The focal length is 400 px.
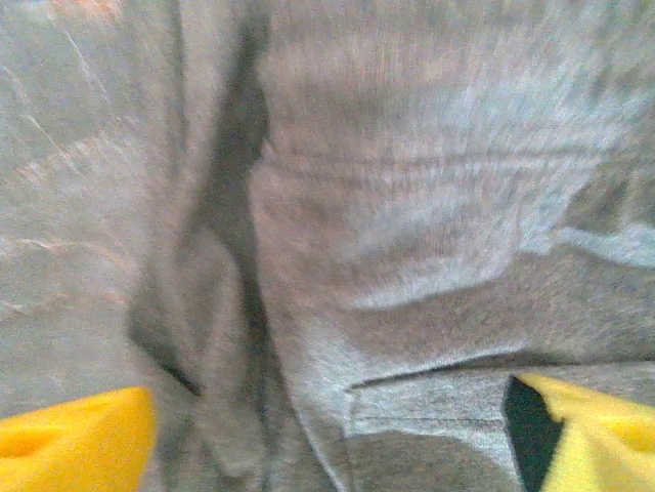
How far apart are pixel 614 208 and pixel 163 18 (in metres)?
0.18

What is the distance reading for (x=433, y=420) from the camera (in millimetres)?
141

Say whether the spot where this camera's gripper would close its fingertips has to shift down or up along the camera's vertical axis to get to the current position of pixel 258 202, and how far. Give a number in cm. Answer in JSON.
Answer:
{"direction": "up", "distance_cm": 5.0}

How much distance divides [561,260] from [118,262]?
0.16 meters

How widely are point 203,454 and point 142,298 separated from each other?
0.188 feet

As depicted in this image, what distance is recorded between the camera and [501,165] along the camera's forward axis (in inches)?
5.74

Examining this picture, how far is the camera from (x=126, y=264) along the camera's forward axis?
136 millimetres

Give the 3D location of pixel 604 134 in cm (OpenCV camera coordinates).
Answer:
(10.7, -4.2, 15.1)

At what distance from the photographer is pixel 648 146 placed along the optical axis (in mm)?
152

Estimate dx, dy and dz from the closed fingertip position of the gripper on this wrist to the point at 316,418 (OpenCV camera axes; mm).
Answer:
(-3, 24, 45)

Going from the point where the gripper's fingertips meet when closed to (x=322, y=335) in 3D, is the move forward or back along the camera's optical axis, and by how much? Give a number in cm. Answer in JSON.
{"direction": "forward", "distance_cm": 4.5}

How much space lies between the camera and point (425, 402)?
5.55 inches

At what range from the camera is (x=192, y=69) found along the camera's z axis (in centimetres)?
13.9

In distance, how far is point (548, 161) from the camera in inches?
5.85

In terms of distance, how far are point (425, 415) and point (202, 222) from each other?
4.05 inches

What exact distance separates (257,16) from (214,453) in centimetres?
15.3

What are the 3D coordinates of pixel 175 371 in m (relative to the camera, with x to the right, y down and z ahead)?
(-0.050, 0.042, 0.137)

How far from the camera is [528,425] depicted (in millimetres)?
81

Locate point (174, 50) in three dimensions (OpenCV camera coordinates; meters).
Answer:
(-0.051, -0.068, 0.139)

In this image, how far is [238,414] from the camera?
14.0 centimetres

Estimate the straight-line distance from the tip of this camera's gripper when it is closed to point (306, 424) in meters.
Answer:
0.05

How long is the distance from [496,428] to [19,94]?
20.0 centimetres
